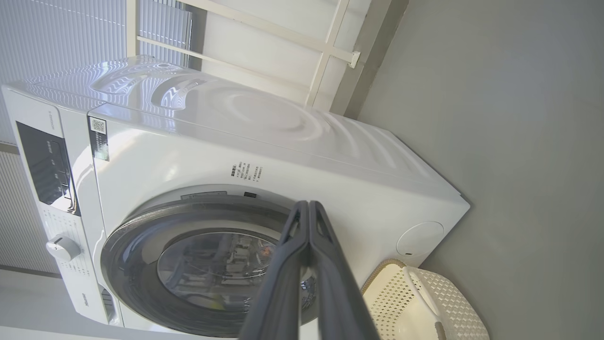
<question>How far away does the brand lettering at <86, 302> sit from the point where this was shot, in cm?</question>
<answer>49.6 cm</answer>
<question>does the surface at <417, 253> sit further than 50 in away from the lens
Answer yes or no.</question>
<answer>No</answer>
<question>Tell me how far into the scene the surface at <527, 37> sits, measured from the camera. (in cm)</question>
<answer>40.5 cm</answer>
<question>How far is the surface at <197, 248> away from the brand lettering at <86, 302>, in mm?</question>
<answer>341 mm</answer>
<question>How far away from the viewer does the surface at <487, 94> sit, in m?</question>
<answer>0.467 m</answer>
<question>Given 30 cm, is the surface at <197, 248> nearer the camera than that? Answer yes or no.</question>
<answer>No</answer>
